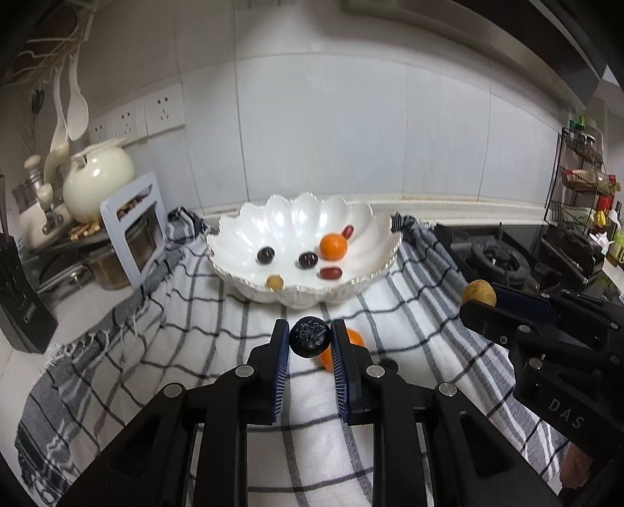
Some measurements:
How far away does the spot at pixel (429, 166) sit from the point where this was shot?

~0.462 metres.

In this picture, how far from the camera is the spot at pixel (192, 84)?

~0.310 metres.

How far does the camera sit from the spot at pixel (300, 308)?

~0.274 metres.

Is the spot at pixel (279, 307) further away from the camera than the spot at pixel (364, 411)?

Yes.

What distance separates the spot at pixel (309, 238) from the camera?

~0.433 metres.

